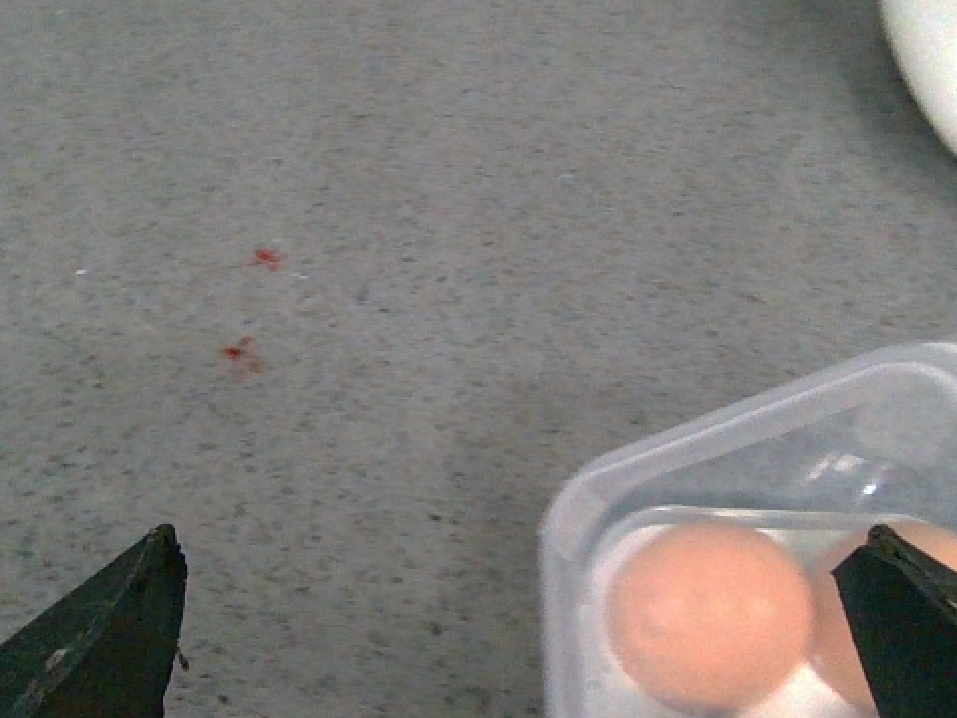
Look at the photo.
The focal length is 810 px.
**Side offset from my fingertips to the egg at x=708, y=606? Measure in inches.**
Right 2 inches.

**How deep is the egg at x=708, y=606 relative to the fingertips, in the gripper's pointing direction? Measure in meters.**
0.05 meters.

